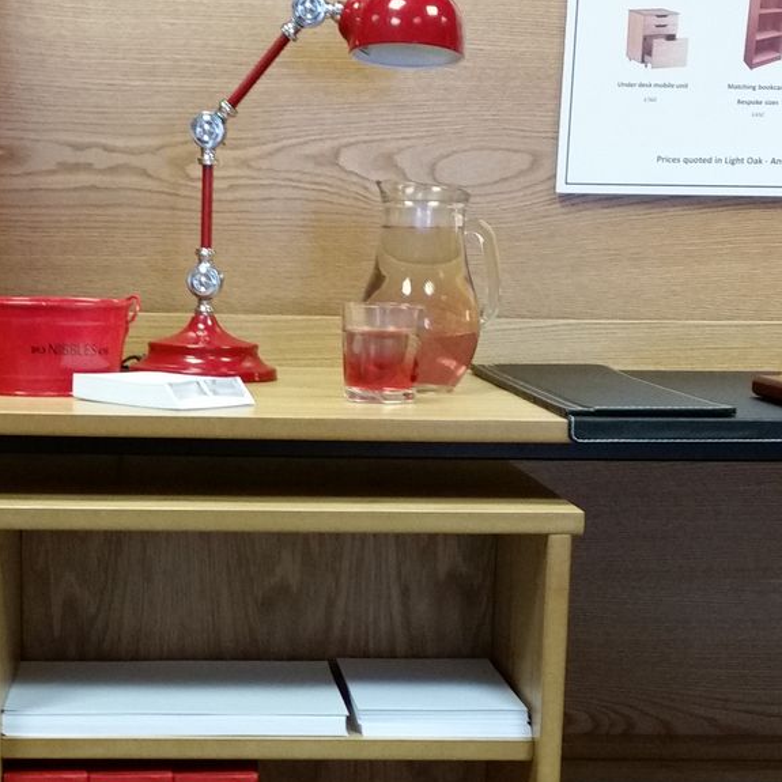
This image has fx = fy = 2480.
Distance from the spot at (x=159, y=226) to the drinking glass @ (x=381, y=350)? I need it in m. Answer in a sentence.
It comes to 0.57 metres.
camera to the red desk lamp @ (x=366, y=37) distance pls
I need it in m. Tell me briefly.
2.14 metres, roughly.
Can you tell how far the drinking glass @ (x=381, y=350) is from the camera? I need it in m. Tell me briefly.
Around 2.03 metres.
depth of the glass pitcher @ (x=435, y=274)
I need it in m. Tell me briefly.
2.15 metres from the camera.
